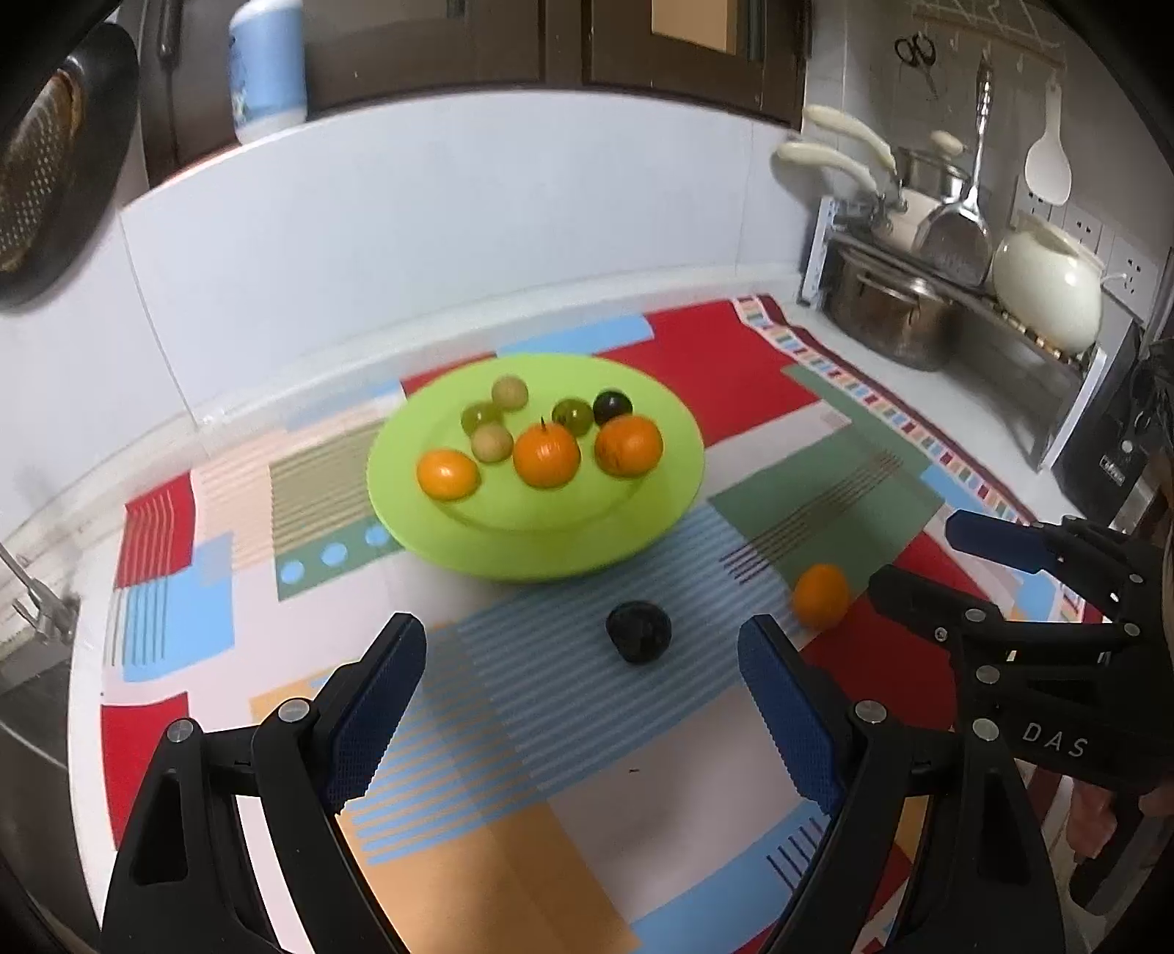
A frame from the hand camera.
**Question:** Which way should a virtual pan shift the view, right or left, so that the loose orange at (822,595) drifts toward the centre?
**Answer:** Right

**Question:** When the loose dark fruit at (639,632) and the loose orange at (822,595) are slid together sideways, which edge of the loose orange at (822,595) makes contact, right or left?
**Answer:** Left

